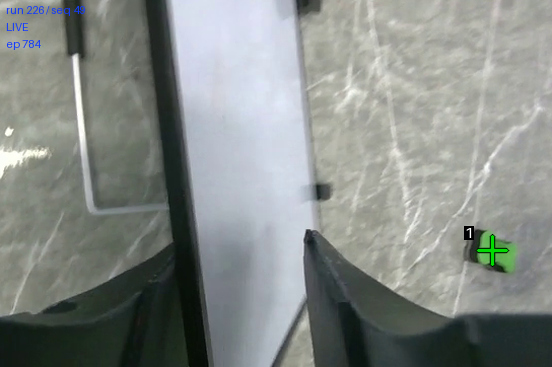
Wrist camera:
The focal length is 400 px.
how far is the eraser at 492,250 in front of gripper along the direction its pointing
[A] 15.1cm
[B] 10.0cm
[A]

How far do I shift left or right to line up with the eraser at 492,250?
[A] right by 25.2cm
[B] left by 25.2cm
[A]

